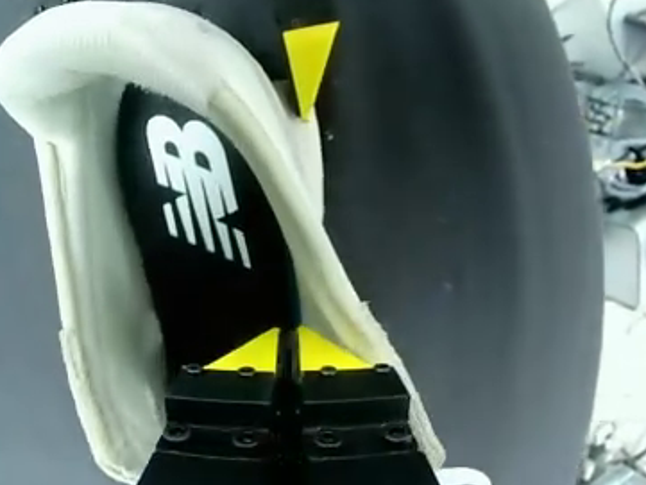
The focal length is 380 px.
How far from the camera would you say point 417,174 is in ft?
0.559

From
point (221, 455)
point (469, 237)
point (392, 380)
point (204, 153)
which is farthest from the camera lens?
point (469, 237)

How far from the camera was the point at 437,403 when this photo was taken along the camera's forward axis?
0.642 feet

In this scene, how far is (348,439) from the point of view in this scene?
0.244 feet

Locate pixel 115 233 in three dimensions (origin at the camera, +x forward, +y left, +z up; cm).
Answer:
(11.7, 7.1, 0.1)

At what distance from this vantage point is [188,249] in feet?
0.450

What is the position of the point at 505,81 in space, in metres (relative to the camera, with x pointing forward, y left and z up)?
(0.164, -0.095, 0.078)

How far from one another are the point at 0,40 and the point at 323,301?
24.5 cm

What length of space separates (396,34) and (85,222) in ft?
0.507

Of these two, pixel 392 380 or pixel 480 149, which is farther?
pixel 480 149

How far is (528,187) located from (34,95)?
20.7 centimetres

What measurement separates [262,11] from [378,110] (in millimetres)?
73

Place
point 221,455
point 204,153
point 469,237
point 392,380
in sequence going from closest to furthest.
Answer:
1. point 221,455
2. point 392,380
3. point 204,153
4. point 469,237

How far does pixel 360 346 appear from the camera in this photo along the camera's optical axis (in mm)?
110

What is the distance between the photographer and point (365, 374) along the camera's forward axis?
9.2 centimetres

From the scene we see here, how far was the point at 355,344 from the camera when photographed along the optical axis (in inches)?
4.32

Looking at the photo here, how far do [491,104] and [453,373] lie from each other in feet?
0.464

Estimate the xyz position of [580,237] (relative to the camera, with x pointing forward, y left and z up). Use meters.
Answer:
(0.181, -0.148, -0.003)

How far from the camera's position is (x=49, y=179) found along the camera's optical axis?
87 millimetres

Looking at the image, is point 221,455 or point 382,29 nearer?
point 221,455

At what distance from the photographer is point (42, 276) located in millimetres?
175

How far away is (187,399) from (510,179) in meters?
0.170

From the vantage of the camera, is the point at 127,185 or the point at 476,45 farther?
the point at 476,45
